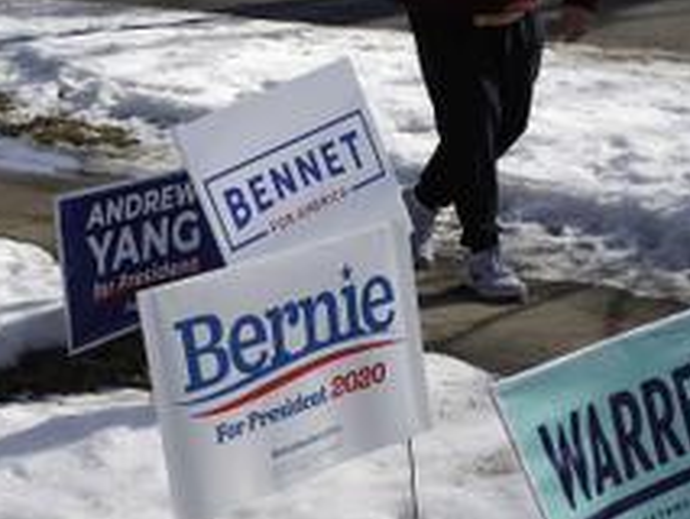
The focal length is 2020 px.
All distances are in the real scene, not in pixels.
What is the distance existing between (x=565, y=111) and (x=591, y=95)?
521 mm

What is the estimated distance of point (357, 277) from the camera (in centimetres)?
434

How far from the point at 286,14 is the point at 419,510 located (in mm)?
9623

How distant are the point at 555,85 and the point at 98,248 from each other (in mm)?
4735

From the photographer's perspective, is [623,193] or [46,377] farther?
[623,193]

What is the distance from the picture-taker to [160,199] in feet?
19.1

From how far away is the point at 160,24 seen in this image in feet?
42.5

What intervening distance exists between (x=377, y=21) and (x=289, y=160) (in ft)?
27.4

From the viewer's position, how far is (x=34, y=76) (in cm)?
1100

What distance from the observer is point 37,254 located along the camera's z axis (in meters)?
7.09

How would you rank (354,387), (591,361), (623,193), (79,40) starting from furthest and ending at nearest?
(79,40)
(623,193)
(354,387)
(591,361)

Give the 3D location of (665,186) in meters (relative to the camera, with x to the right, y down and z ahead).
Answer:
(1.22, -0.28, 7.74)

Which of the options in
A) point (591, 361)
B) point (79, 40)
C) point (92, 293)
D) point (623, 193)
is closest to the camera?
point (591, 361)

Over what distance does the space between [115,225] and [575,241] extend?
7.10 feet

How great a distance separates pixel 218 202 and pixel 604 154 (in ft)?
11.0

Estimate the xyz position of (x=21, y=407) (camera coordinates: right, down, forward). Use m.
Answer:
(-0.88, 0.40, 5.48)

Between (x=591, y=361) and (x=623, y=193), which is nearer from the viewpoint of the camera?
(x=591, y=361)

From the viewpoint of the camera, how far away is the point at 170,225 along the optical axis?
5.84 m

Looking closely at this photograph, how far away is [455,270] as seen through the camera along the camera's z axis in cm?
693

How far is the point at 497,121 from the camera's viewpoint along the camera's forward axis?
6369 millimetres

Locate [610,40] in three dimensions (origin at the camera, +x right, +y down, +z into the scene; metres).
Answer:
(1.65, -1.36, 12.56)

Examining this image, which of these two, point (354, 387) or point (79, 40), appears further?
point (79, 40)

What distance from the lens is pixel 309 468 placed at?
14.0 feet
